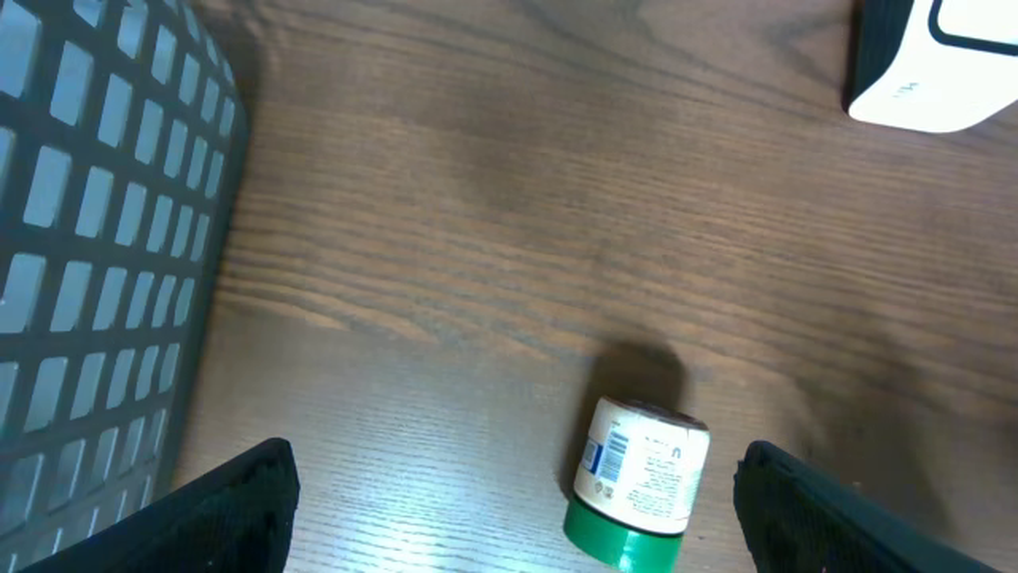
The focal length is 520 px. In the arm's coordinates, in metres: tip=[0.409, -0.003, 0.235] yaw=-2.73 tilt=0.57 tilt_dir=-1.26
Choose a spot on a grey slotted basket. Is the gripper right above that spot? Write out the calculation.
Grey slotted basket: at (124, 121)
Spot straight below the gripper: (485, 378)
Gap right in the picture ≈ -0.147 m
Gap up in the picture ≈ 0.108 m
Picture right, in the arm's axes = (cos(yaw), sin(yaw)) = (cos(-2.73), sin(-2.73)) = (-0.916, -0.400)
Picture up, in the arm's axes = (-sin(yaw), cos(yaw)) = (0.400, -0.916)
Move = gap right * picture right + gap up * picture up = -0.147 * (-0.916, -0.400) + 0.108 * (0.400, -0.916) = (0.178, -0.040) m
Target = tip + move = (0.409, -0.003) + (0.178, -0.040) = (0.587, -0.043) m
Distance to move = sqrt(0.178^2 + (-0.040)^2) = 0.182 m
Lined up (within 0.02 m)? 0.182 >= 0.02, so no
